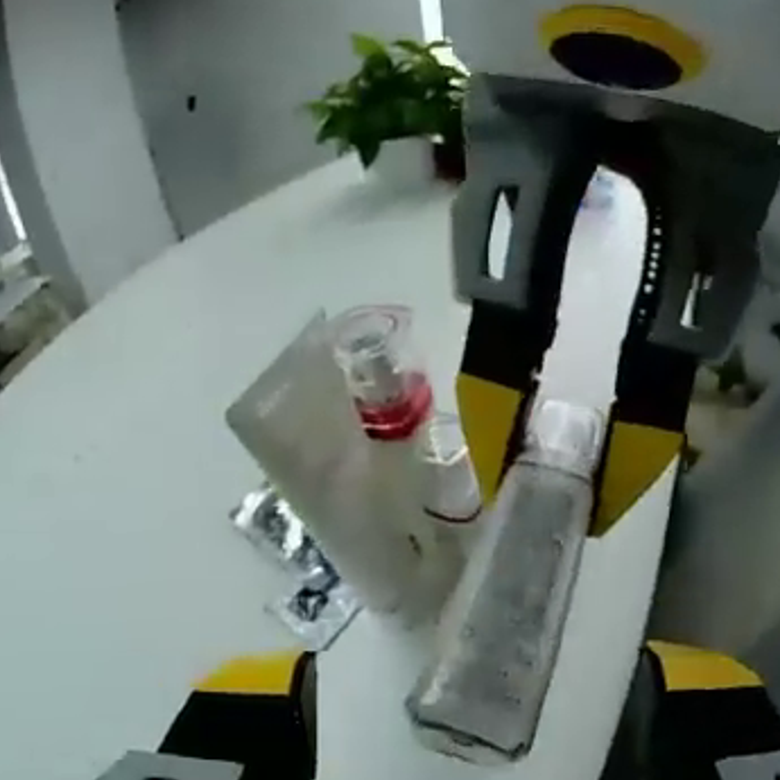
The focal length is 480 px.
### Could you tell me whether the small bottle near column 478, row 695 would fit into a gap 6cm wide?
yes

